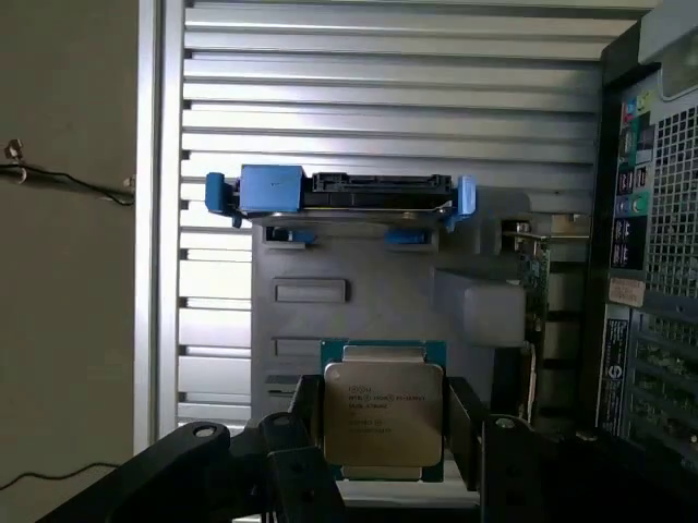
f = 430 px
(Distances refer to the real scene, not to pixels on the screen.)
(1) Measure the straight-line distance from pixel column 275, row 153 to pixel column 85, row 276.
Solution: around 103.6 cm
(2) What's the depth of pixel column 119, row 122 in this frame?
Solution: around 111.8 cm
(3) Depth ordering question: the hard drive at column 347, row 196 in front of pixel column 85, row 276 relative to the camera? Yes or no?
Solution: yes
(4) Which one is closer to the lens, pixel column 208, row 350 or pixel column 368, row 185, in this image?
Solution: pixel column 368, row 185
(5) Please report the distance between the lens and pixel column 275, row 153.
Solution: around 33.6 cm
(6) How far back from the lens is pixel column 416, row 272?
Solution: around 32.9 cm
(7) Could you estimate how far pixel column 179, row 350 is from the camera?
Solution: around 34.3 cm
